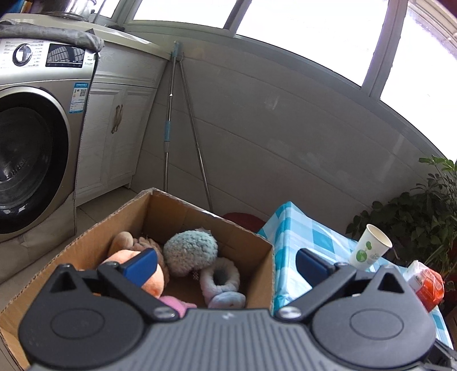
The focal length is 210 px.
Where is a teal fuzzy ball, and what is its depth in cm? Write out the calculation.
Location: (191, 250)
Edge pixels: (165, 261), (216, 240)
Size in the image = sqrt((216 - 165)^2 + (261 - 240)^2) = 55 px
Actual size: about 7.7 cm
Depth = focal length * actual size / size in the image = 210 * 7.7 / 55 = 29.4 cm
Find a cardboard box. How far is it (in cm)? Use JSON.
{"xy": [156, 214], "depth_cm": 33.5}
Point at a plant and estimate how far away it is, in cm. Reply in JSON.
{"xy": [403, 219], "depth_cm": 69.3}
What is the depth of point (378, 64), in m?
0.665
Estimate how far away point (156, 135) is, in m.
1.079
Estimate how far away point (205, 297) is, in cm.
26.9
